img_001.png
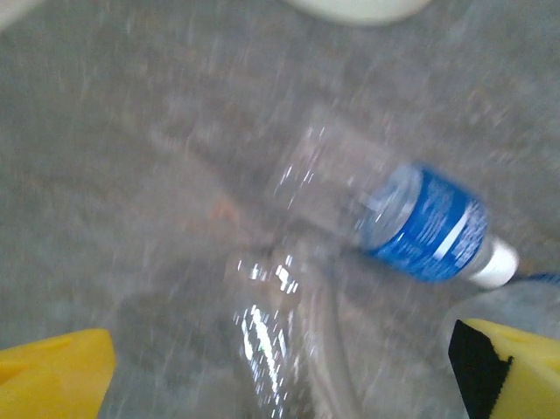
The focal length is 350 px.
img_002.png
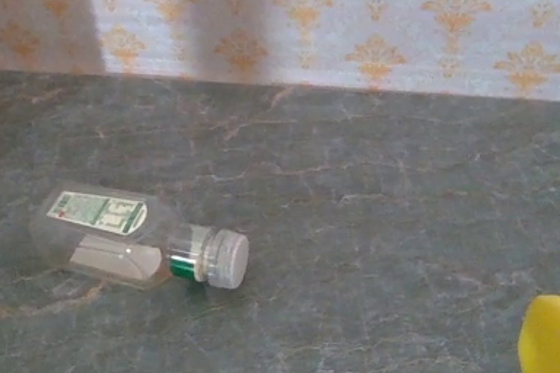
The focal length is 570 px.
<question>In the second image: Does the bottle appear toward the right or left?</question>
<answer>left</answer>
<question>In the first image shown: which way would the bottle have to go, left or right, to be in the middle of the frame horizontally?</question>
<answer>left</answer>
